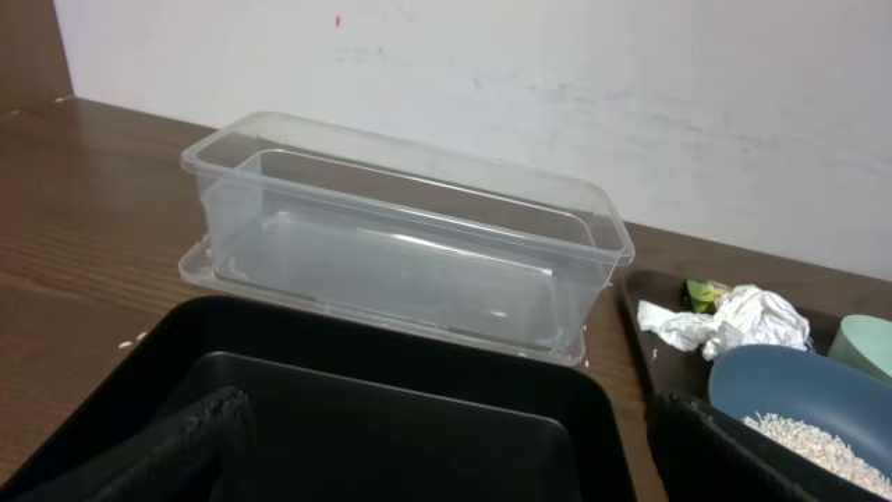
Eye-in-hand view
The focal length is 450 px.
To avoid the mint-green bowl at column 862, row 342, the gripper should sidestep left.
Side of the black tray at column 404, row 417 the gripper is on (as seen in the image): right
